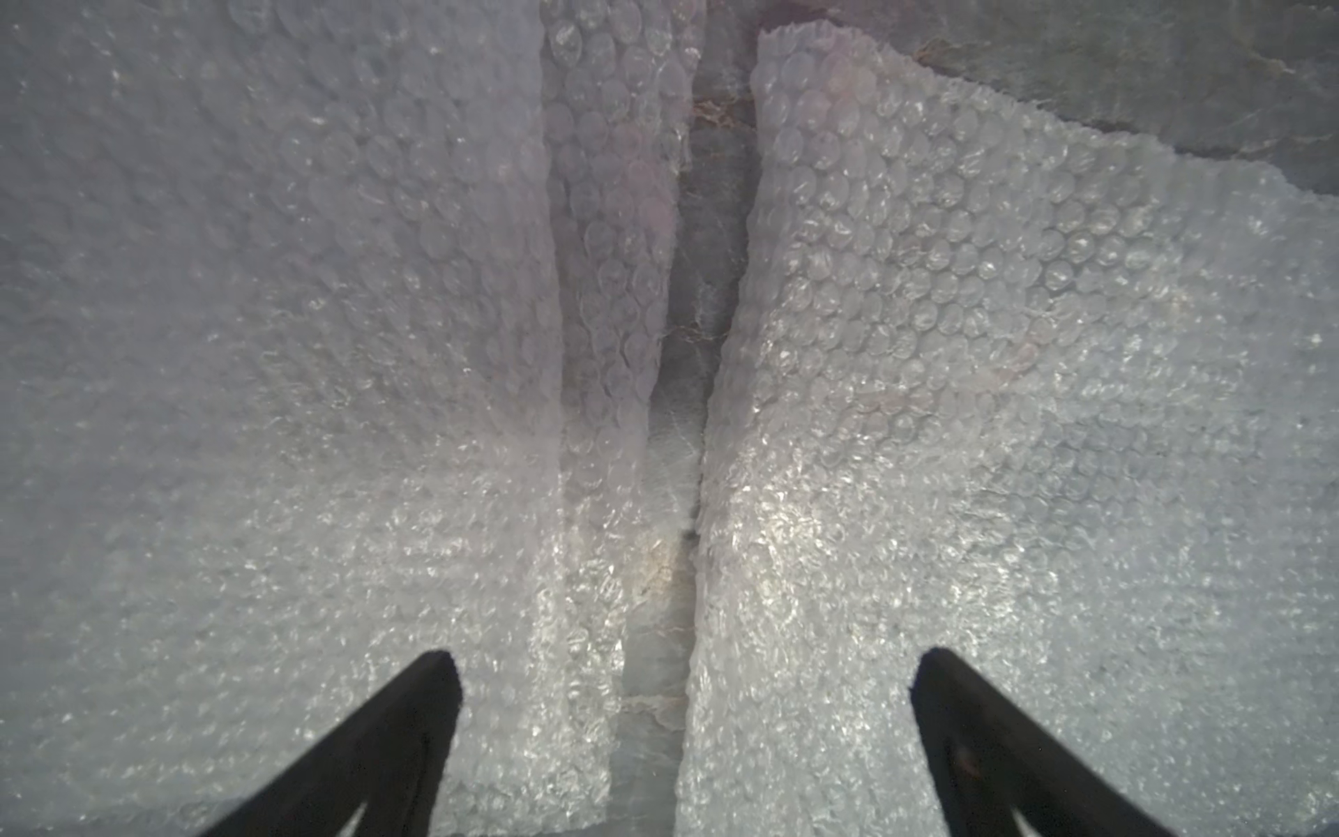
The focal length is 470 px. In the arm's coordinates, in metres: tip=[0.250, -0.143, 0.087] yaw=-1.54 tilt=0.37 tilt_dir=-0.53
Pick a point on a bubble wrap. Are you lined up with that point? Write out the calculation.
Bubble wrap: pixel (1025, 399)
Where the gripper would land: (632, 534)
Offset right in the picture ≈ 0.150 m
Offset up in the picture ≈ 0.041 m
Picture right, in the arm's axes = (cos(yaw), sin(yaw)) = (cos(-1.54), sin(-1.54)) = (0.031, -1.000)
Picture up, in the arm's axes = (-sin(yaw), cos(yaw)) = (1.000, 0.031)
Move = offset right × picture right + offset up × picture up = 0.150 × (0.031, -1.000) + 0.041 × (1.000, 0.031) = (0.046, -0.149) m
Goal = tip + move = (0.250, -0.143) + (0.046, -0.149) = (0.296, -0.292) m
Length of the move = √(0.046² + (-0.149)²) = 0.156 m
Lined up (within 0.02 m)? 0.156 ≥ 0.02, so no
